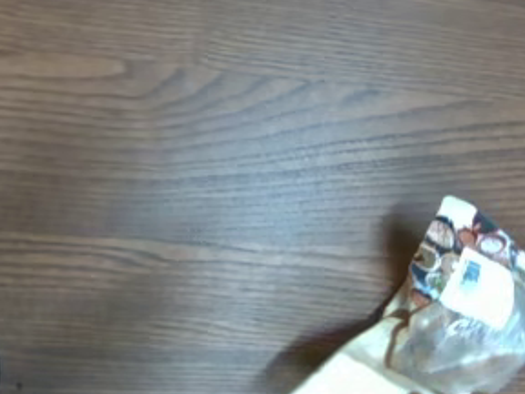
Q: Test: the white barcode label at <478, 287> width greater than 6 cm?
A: No.
